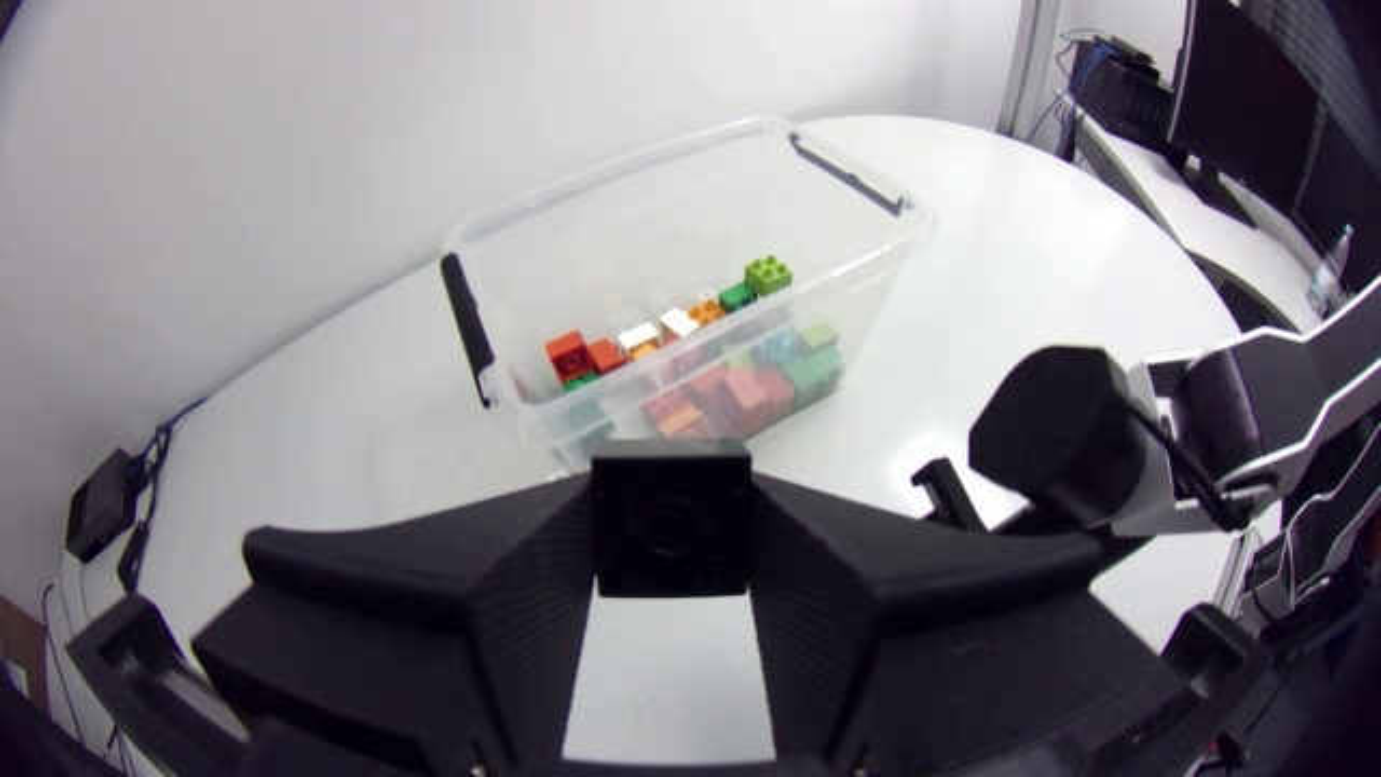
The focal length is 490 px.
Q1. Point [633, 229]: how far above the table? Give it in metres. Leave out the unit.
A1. 0.121

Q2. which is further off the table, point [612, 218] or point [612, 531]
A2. point [612, 531]

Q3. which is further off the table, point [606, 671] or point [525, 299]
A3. point [525, 299]

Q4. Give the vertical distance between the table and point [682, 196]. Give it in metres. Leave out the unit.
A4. 0.133

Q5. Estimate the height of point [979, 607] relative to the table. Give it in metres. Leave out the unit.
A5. 0.294

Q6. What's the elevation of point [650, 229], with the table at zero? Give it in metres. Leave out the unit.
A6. 0.116

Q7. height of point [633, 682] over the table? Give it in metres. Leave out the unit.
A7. 0.000

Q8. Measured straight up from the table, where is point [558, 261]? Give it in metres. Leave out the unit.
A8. 0.120

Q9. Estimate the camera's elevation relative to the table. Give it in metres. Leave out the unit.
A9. 0.341

